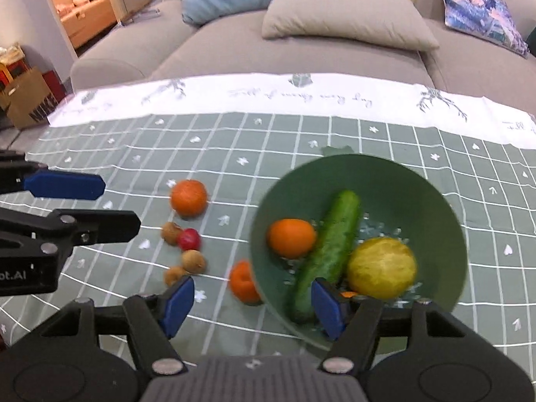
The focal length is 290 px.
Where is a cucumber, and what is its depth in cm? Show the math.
Location: (330, 247)
Endpoints: (311, 250), (345, 267)
Size in pixels = √((345 - 311)² + (267 - 250)²) = 38 px
Real size ≈ 3.5 cm
Depth = focal length · real size / size in pixels = 290 · 3.5 / 38 = 26.7 cm
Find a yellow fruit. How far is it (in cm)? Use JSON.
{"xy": [381, 268], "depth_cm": 23.3}
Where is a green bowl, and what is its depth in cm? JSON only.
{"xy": [441, 202], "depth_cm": 24.3}
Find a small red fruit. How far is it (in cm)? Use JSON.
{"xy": [189, 238], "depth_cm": 32.7}
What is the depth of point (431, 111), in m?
0.436
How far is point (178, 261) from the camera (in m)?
0.334
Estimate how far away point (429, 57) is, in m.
0.576
